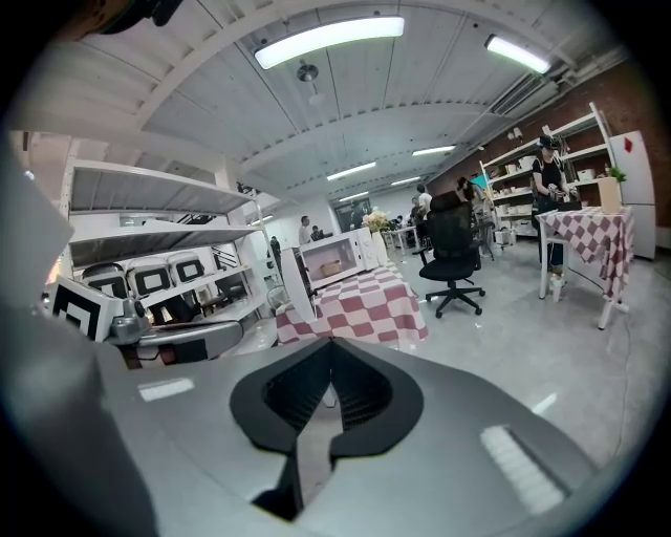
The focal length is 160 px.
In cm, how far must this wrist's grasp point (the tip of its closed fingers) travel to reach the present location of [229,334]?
10.4

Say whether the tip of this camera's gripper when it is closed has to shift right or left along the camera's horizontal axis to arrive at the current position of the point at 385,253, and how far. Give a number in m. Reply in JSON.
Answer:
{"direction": "right", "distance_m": 0.316}

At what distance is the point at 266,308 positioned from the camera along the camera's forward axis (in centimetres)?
224.8

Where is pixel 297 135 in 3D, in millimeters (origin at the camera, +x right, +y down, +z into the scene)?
(-631, -2137, 2214)

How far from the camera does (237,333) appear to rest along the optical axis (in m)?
0.143

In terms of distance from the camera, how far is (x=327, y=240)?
841 mm

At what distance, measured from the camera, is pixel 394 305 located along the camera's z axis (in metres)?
0.589

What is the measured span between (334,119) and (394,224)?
11.931 ft

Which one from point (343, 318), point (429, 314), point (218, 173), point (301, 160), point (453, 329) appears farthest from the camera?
point (301, 160)

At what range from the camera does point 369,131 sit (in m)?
2.565

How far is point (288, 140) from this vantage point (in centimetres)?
224.3

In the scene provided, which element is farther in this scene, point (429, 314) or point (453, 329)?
point (429, 314)

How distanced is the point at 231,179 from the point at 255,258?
133.0 cm

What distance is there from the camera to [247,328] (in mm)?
2040

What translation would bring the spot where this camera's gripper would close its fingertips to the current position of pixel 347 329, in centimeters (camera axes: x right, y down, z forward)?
(6.2, 23.8, 54.7)

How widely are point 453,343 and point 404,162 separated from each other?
16.647 ft

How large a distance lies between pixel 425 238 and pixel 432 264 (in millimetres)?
3377

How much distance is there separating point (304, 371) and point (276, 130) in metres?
2.953

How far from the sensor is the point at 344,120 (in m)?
2.067

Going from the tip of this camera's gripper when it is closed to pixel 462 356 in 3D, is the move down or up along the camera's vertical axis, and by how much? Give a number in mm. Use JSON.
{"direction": "down", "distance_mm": 627}

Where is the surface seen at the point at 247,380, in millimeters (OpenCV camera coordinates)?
(-36, 49, 52)

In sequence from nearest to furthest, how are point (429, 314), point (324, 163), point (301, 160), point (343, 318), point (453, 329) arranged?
point (343, 318), point (453, 329), point (429, 314), point (301, 160), point (324, 163)

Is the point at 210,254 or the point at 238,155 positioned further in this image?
the point at 210,254

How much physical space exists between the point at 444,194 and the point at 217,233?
241.0cm

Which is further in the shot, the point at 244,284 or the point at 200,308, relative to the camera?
the point at 244,284

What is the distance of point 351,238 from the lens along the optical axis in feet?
2.886

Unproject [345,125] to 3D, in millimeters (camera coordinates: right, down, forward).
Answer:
(175, -2240, 2104)
